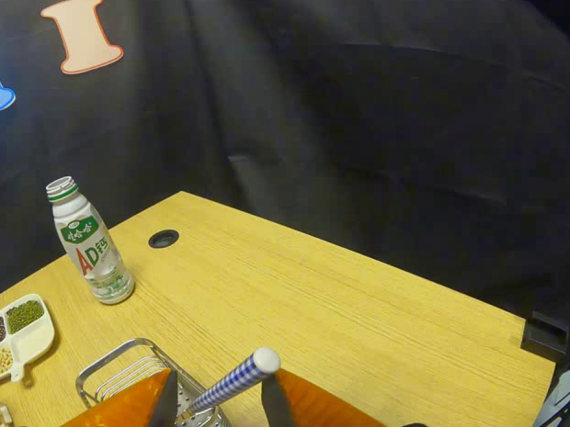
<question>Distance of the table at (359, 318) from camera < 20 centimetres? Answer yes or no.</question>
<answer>No</answer>
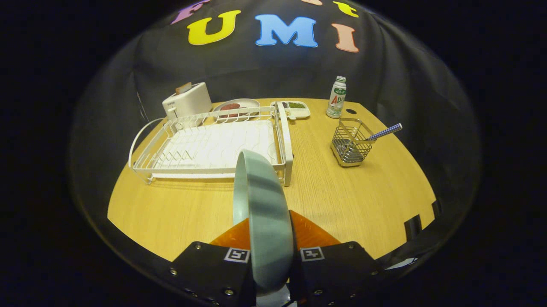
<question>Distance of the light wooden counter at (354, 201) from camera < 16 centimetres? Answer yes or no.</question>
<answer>No</answer>
